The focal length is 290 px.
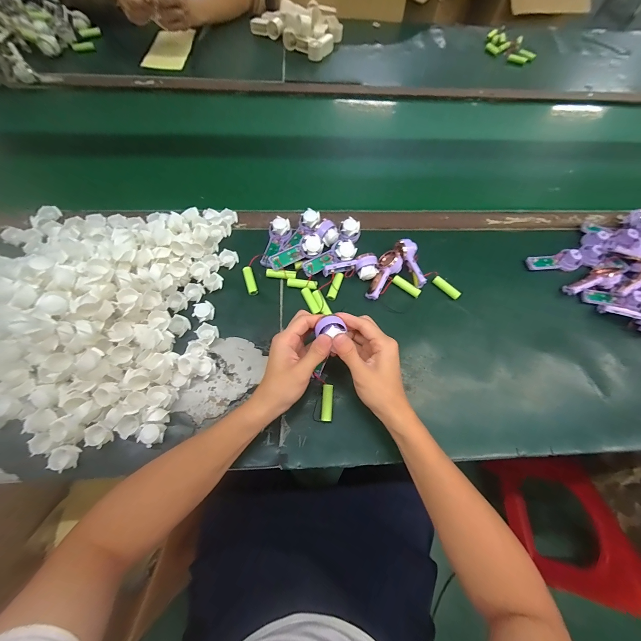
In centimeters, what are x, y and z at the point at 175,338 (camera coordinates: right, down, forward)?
(-21.9, 2.7, 43.3)

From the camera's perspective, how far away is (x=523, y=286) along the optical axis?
51.9 centimetres

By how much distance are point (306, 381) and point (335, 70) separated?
930 mm

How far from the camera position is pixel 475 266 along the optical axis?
0.529 m

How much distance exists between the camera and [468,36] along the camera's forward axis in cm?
89.7

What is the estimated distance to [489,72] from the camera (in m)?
0.928

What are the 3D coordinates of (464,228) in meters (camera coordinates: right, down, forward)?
(0.283, -0.180, 0.561)

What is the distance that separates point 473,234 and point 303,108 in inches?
22.30

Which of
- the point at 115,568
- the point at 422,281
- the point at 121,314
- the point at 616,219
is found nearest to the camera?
the point at 115,568

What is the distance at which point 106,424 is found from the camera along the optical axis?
364 millimetres

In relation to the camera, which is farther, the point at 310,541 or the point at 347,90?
the point at 347,90

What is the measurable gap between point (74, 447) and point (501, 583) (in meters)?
0.505

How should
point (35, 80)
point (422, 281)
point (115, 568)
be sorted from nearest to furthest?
point (115, 568) → point (422, 281) → point (35, 80)

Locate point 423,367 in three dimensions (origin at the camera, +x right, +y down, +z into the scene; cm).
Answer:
(15.9, 7.2, 44.2)

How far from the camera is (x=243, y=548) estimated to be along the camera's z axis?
48.8 cm

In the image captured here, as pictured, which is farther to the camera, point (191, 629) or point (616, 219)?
point (616, 219)

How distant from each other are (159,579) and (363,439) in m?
0.549

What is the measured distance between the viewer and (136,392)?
1.231 feet

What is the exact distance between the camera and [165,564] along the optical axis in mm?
588

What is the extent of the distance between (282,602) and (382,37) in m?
1.460

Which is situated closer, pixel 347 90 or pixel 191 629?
pixel 191 629

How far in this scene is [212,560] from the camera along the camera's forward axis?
1.575ft

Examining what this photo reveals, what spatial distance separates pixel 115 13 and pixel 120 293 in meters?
0.895
